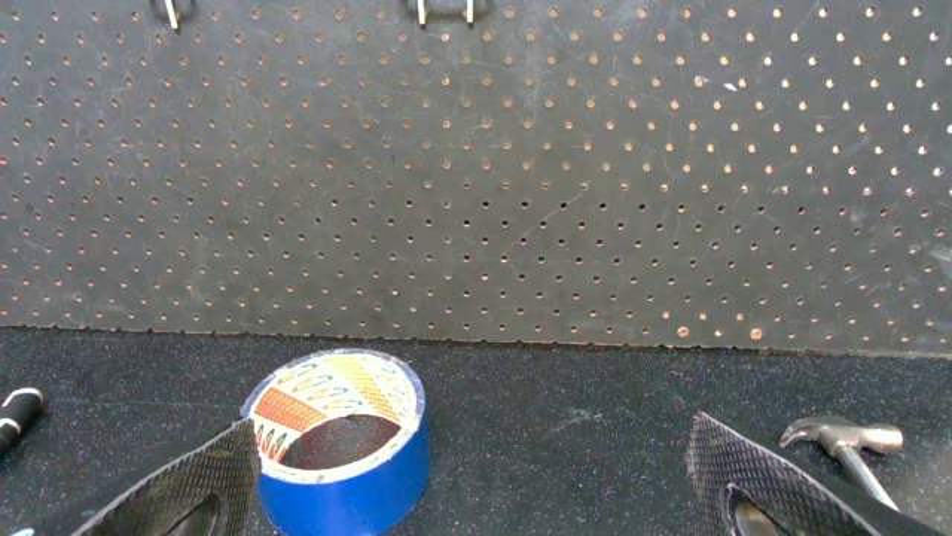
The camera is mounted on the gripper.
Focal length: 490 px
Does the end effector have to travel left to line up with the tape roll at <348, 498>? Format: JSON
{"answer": true}

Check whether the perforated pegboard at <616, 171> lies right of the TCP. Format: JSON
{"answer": true}

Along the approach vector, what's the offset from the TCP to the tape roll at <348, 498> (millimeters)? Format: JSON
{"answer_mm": 67}

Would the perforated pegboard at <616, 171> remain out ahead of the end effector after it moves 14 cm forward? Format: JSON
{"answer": true}

